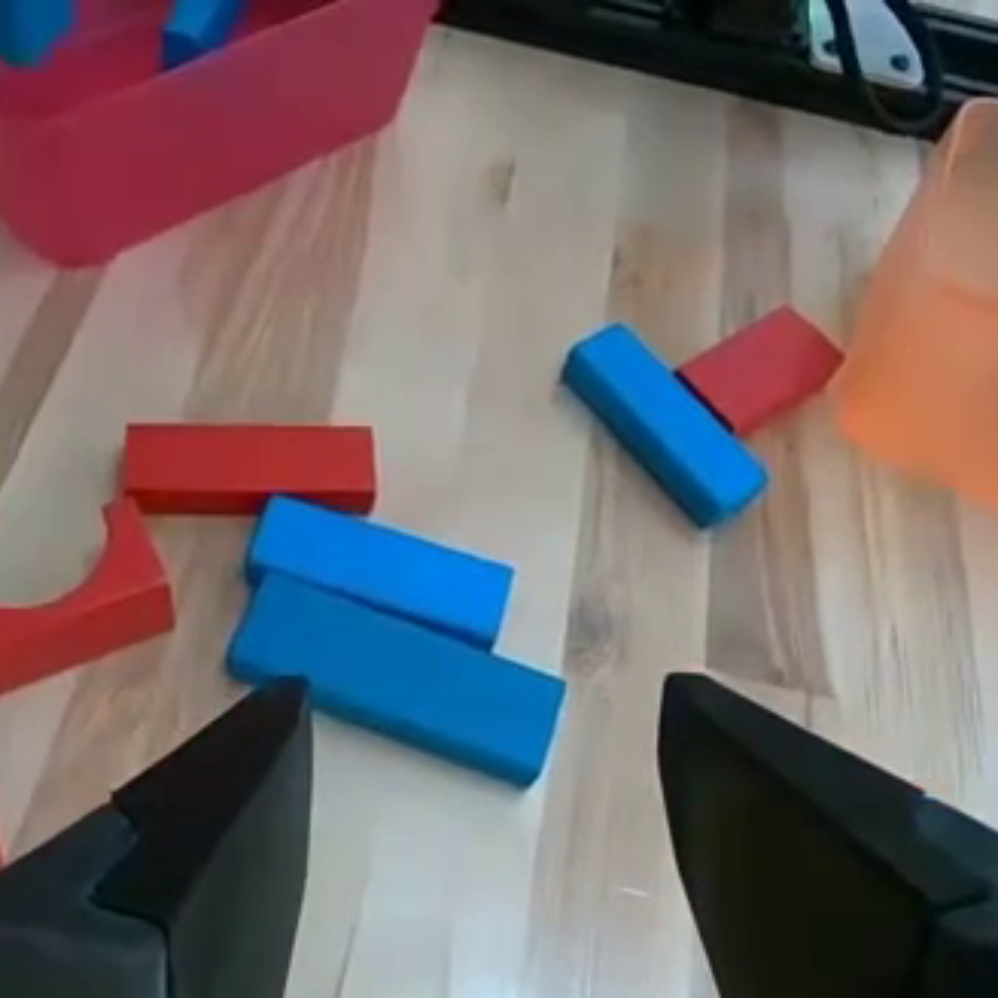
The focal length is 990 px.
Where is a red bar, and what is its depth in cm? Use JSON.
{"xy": [199, 467], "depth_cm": 29.4}
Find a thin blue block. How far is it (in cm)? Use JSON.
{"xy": [427, 582], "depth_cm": 28.4}
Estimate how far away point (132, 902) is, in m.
0.061
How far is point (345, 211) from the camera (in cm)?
37.8
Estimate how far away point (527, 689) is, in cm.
27.2
